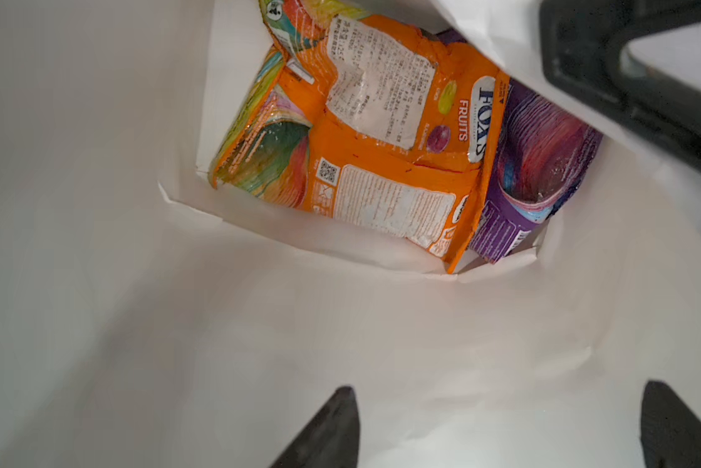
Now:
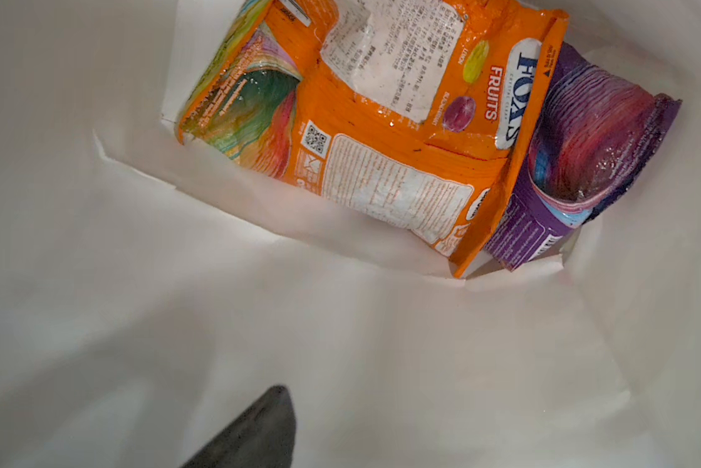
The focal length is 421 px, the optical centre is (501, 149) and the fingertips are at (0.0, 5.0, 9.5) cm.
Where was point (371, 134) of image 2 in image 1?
[371, 162]
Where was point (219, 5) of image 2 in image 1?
[237, 76]
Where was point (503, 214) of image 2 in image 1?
[482, 217]
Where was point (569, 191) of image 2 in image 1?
[531, 193]
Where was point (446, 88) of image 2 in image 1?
[426, 120]
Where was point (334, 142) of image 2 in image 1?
[343, 171]
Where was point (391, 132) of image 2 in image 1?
[387, 158]
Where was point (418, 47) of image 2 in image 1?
[402, 91]
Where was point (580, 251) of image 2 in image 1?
[548, 245]
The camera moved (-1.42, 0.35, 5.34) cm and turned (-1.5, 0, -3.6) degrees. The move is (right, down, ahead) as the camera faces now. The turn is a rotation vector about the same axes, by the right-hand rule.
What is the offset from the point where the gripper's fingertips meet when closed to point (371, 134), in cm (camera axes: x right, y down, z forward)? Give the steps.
Match in image 1: (371, 162)
Lens distortion: small, but non-square pixels can throw off triangulation
Depth by eye: about 19.3 cm
Right of the camera = (x - centre x) * depth / focal length = (371 - 501) * 19.3 / 421 = -6.0 cm
Down from the camera = (y - centre y) * depth / focal length = (134 - 149) * 19.3 / 421 = -0.7 cm
Offset = (right, down, depth) - fingertips = (-6.0, -0.7, 19.3) - (0.0, 5.0, 9.5) = (-6.0, -5.7, 9.8) cm
Between the fingers? no
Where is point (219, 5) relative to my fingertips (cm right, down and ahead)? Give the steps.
Match in image 1: (237, 76)
Lens distortion: small, but non-square pixels can throw off triangulation
Depth by eye: about 22.0 cm
Right of the camera: about -14.7 cm
Down from the camera: about -7.1 cm
Offset = (right, down, depth) - fingertips = (-14.7, -7.1, 22.0) - (0.0, 5.0, 9.5) = (-14.7, -12.1, 12.5) cm
Between the fingers? no
